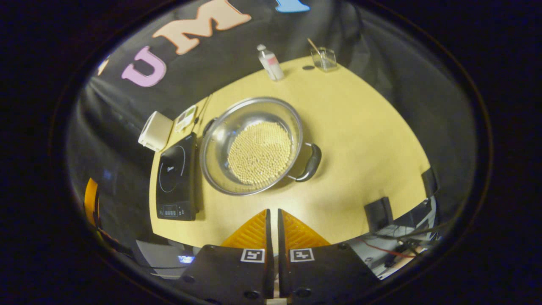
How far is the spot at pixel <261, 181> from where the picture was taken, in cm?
about 31.8 centimeters
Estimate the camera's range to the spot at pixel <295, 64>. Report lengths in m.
about 0.499 meters
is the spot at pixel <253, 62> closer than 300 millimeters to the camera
no
